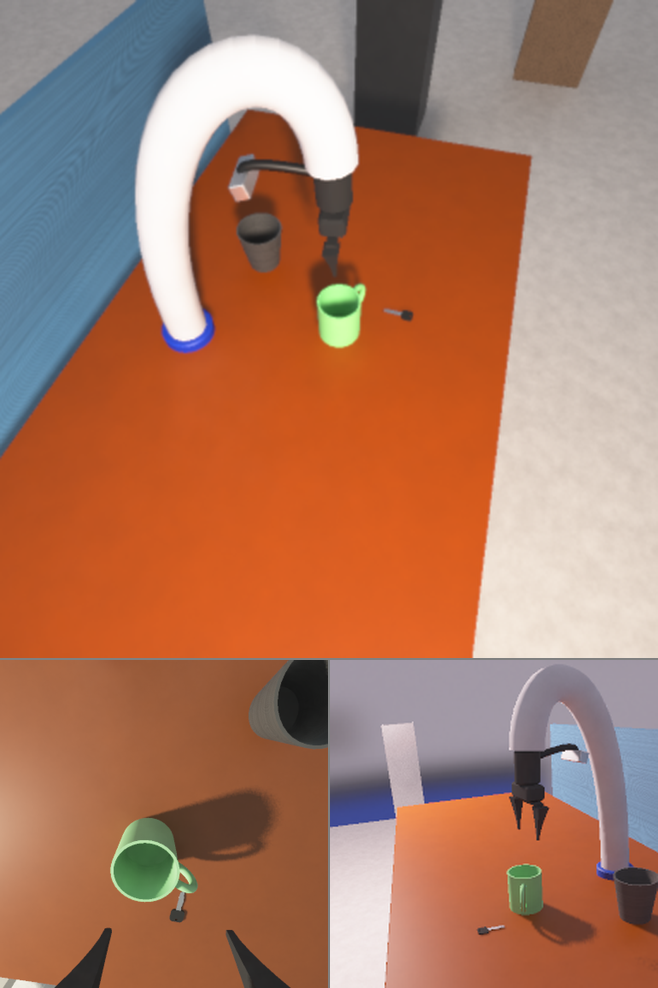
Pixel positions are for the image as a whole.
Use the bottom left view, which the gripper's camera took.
Query: Along the approach direction, how far is the cup @ (314,703) past the fingertips? Give it in cm.
Result: around 13.5 cm
Query: In the robot's wrist image, does the tool tip move up or down to aim at the cup @ (314,703)?
Result: up
Query: Should the TCP slide left or right to align with the cup @ (314,703)?
Result: right
